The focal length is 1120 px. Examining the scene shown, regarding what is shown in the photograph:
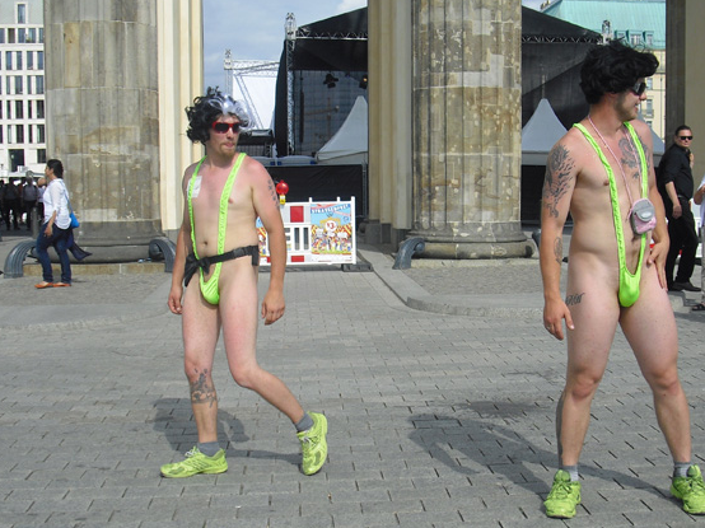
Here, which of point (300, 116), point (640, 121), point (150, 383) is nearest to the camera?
point (640, 121)

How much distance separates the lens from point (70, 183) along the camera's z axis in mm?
17726

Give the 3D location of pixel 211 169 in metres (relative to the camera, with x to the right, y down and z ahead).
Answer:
(-0.70, -0.47, 5.71)

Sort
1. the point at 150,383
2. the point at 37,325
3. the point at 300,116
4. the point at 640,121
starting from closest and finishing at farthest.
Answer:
1. the point at 640,121
2. the point at 150,383
3. the point at 37,325
4. the point at 300,116

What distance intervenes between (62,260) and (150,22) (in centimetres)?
451

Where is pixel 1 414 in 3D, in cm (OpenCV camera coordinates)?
(-223, 96, 727)

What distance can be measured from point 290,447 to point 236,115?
6.10 feet

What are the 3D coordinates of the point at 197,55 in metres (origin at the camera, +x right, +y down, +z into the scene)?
(-3.47, -4.70, 25.74)

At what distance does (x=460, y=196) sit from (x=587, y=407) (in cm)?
1304

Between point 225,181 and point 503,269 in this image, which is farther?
point 503,269

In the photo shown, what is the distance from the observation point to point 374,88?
27060 mm

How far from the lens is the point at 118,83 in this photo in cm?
1769

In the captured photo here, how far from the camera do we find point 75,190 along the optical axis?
58.0ft

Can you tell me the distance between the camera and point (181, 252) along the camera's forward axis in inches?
225

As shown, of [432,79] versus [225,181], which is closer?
[225,181]

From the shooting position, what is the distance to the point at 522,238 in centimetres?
1806

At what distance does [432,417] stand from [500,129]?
11542 mm

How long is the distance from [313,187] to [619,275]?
1337 inches

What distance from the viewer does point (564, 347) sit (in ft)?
32.0

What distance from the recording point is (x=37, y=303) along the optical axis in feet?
44.2

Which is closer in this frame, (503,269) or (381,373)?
(381,373)

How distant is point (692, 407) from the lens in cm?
698

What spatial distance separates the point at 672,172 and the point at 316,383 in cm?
663
